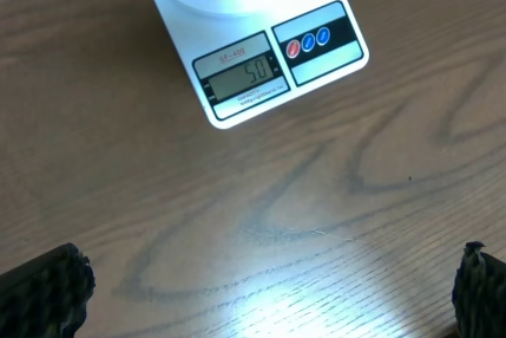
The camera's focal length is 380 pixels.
The forward offset of the display from the gripper's fingertips along the gripper's pointing direction is 24.2 cm.
The side of the gripper that the display is on is the left.
In the tool frame, the scale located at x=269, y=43's up/down displacement from the approach line is 0.1 cm up.
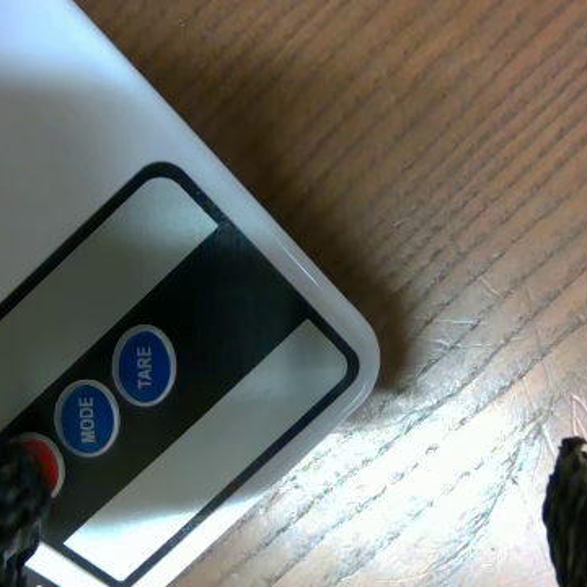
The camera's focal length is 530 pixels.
The forward offset of the scale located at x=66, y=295 from the gripper's fingertips along the gripper's pointing direction is 0.8 cm.
The side of the gripper that the scale is on is the left.
In the tool frame, the scale's up/down displacement from the approach line is 3.3 cm up.
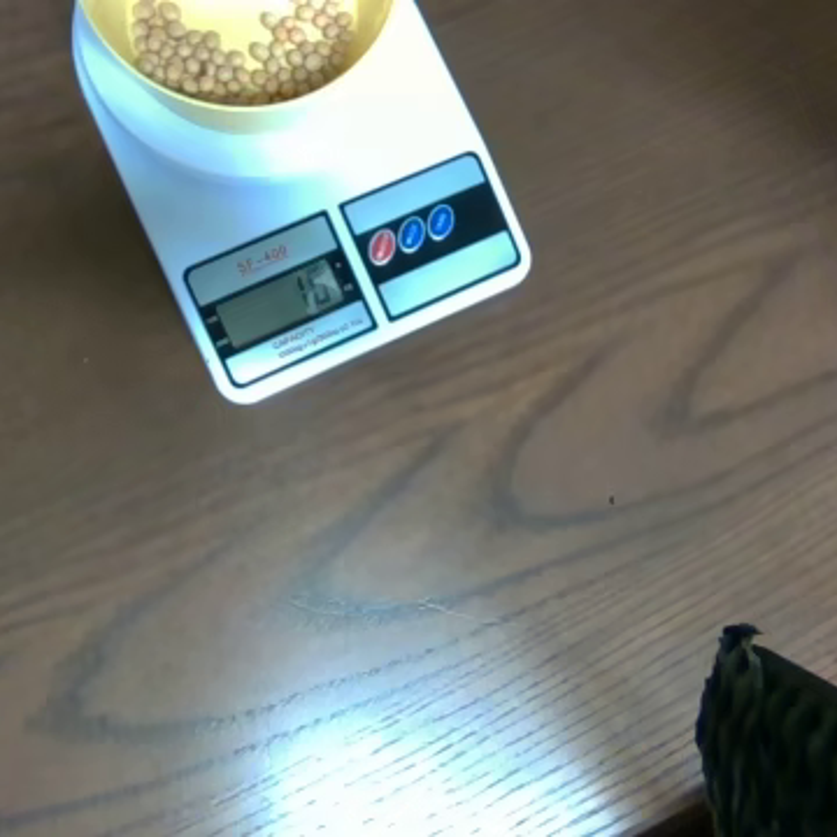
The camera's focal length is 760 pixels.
The forward offset of the white scale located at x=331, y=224 from the gripper's fingertips along the gripper's pointing direction is 25.9 cm.
In the tool frame, the white scale's up/down displacement from the approach line is 0.4 cm up.
